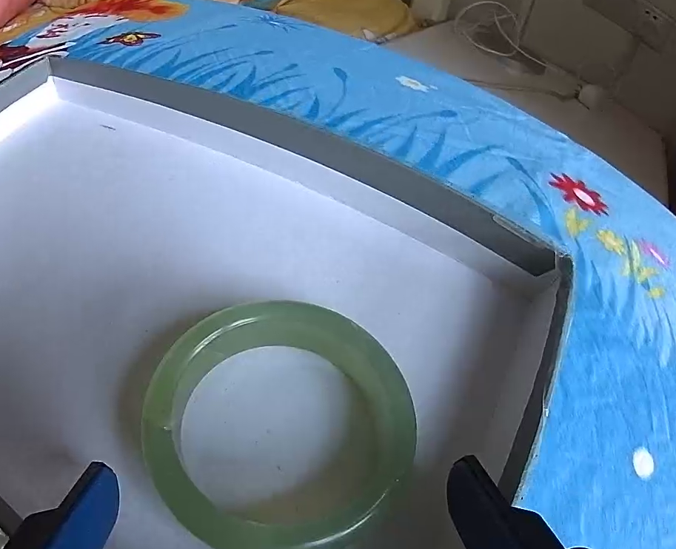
Tell me the distance from the camera to the spot at pixel <543, 331>.

~152 mm

the spot at pixel <280, 74> or the spot at pixel <559, 240> nearer to camera

The spot at pixel <559, 240>

How far would I have to move to get from the spot at pixel <175, 246> to the spot at pixel <543, 331> in a straight line?

~139 mm

How far away does the spot at pixel <649, 462> sit from the point where this was shot?

~148 mm

